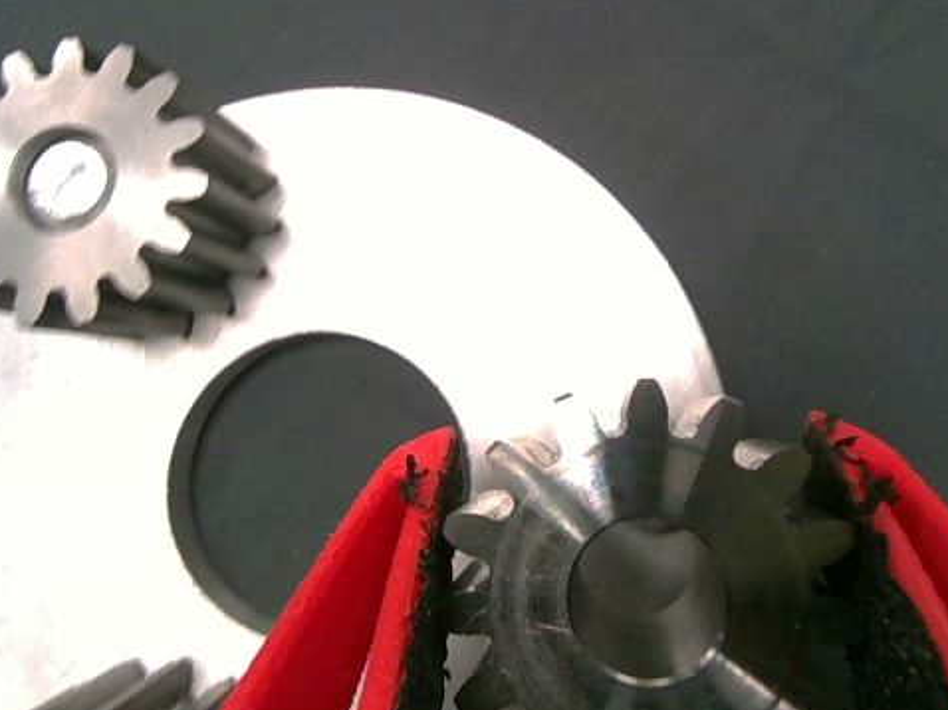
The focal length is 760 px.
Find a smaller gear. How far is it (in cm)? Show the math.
Position in the image: (110, 209)
Edges: (89, 328), (115, 47)
Apparent size = sqrt((115 - 89)**2 + (328 - 47)**2) = 282 px
Actual size ~ 4.2 cm
Distance = focal length * actual size / apparent size = 760 * 4.2 / 282 = 11.3 cm
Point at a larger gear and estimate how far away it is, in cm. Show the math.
Position in the image: (687, 599)
Edges: (478, 560), (833, 560)
Apparent size = 833 - 478 = 355 px
Actual size ~ 3.7 cm
Distance = focal length * actual size / apparent size = 760 * 3.7 / 355 = 7.9 cm
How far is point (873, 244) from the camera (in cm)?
14.3
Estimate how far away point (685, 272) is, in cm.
13.9
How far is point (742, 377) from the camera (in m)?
0.14
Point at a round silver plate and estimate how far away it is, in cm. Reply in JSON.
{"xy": [445, 238], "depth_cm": 13.5}
